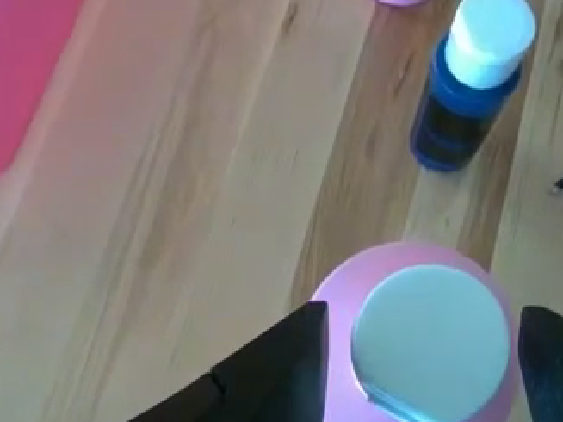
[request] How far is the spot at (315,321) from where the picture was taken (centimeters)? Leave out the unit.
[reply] 9.5
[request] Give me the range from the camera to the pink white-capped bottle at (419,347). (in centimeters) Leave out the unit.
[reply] 8.9
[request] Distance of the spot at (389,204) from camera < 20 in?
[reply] yes
